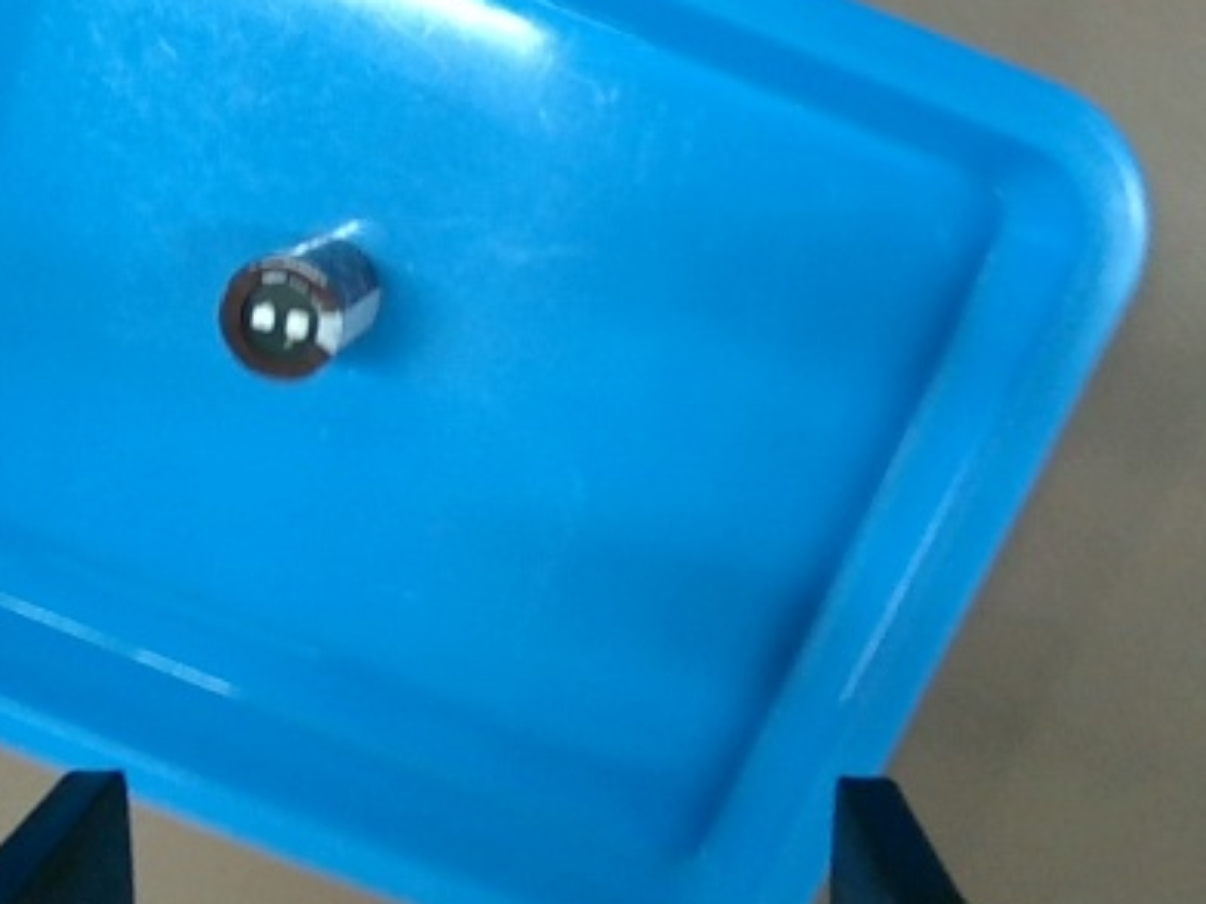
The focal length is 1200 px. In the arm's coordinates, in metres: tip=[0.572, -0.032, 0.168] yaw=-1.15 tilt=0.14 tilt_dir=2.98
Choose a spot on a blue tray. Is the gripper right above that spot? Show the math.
Blue tray: at (516, 618)
Spot straight below the gripper: (566, 490)
Offset right in the image: about -0.015 m
Offset up in the image: about -0.038 m
Image right, in the arm's axes = (cos(yaw), sin(yaw)) = (cos(-1.15), sin(-1.15)) = (0.408, -0.913)
Image up, in the arm's axes = (-sin(yaw), cos(yaw)) = (0.913, 0.408)
Move = offset right * image right + offset up * image up = -0.015 * (0.408, -0.913) + (-0.038) * (0.913, 0.408) = (-0.041, -0.002) m
Target = tip + move = (0.572, -0.032) + (-0.041, -0.002) = (0.531, -0.034) m
Distance to move = sqrt((-0.041)^2 + (-0.002)^2) = 0.041 m
Lined up (within 0.02 m)? 0.041 >= 0.02, so no
